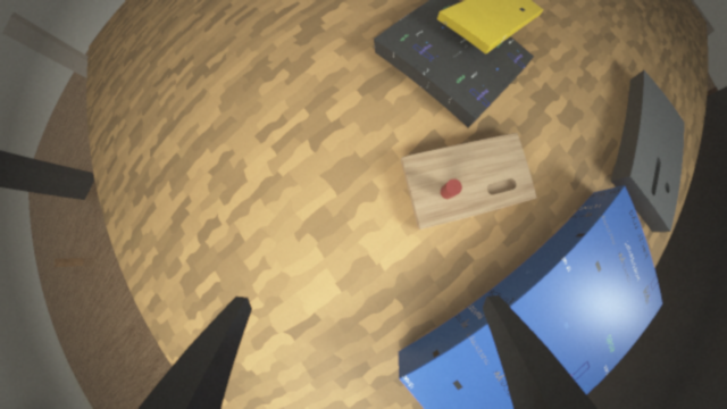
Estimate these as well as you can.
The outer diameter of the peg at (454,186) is 0.4 in.
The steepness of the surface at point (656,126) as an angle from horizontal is 0 degrees.
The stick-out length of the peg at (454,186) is 1.0 in.
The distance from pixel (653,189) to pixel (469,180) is 9.1 in.
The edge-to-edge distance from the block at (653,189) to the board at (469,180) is 4.6 in.
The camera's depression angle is 82 degrees.
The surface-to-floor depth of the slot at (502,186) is 0.2 in.
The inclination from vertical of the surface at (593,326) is 90 degrees.
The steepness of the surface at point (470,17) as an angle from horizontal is 12 degrees.
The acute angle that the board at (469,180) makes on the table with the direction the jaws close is 13 degrees.
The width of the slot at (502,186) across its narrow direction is 0.4 in.
